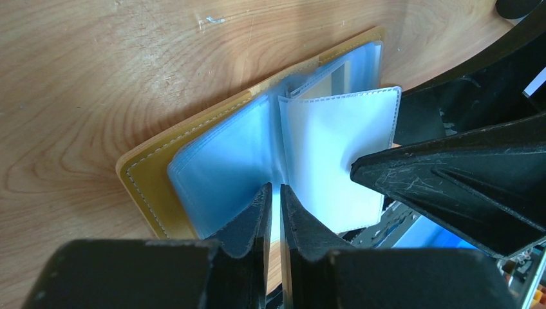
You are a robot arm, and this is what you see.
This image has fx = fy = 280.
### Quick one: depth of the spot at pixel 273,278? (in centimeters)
Approximately 21 centimeters.

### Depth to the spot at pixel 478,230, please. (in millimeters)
Approximately 133 millimeters.

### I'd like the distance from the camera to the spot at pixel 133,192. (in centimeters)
Approximately 10 centimeters.

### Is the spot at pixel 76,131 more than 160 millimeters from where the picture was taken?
No.

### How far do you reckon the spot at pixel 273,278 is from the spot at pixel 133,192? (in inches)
Approximately 6 inches.

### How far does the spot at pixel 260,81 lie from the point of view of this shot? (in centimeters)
Approximately 12 centimeters.

